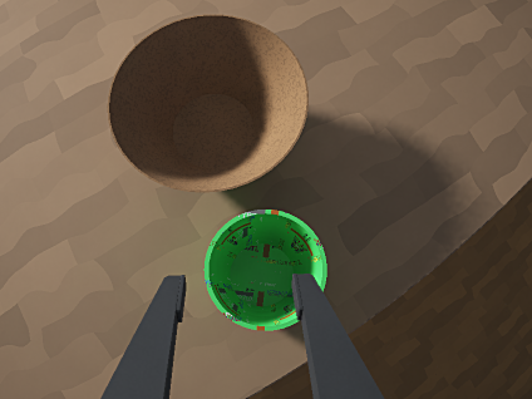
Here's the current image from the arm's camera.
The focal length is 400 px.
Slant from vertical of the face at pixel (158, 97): 30 deg
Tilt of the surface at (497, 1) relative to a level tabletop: 0 deg
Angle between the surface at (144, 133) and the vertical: 30 deg
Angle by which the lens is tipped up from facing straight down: 14 deg
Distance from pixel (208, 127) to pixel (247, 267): 146 millimetres
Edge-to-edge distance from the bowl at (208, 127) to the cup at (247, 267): 22 millimetres
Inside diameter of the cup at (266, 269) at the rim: 82 millimetres
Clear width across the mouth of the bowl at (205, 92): 169 millimetres
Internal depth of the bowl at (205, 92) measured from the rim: 77 millimetres
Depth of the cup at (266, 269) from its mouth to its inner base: 81 millimetres
